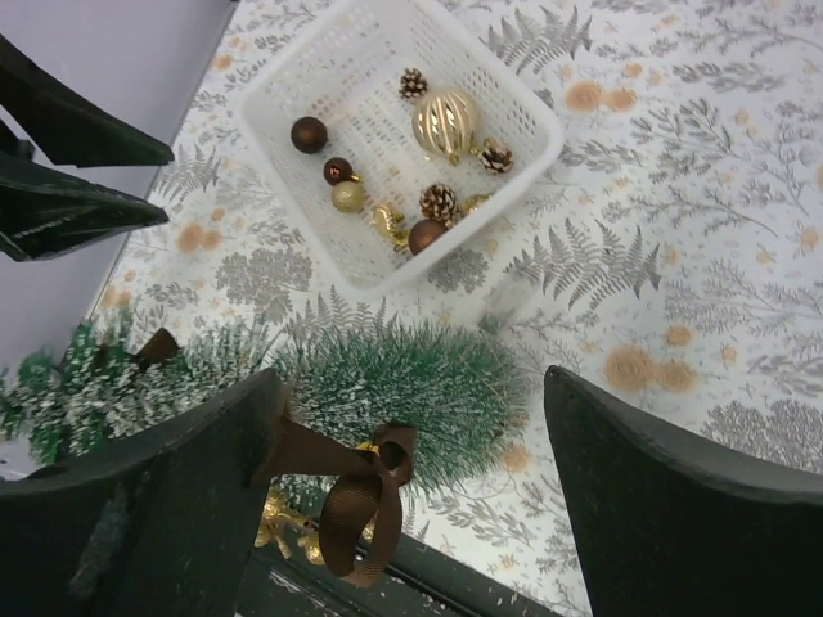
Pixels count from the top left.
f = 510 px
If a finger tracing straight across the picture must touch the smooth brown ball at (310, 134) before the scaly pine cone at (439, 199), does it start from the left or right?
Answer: left
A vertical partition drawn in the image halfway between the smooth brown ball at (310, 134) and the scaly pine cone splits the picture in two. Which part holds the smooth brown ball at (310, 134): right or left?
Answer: left
